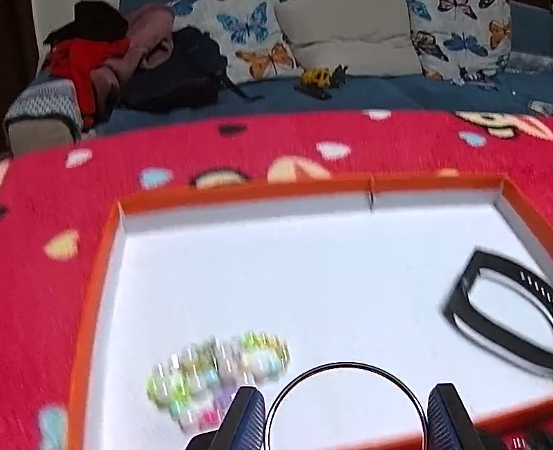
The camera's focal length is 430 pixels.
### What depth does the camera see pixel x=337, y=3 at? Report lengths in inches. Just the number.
62.8

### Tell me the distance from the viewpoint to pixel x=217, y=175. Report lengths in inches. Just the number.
14.6

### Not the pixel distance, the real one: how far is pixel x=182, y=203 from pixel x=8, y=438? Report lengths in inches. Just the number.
7.5

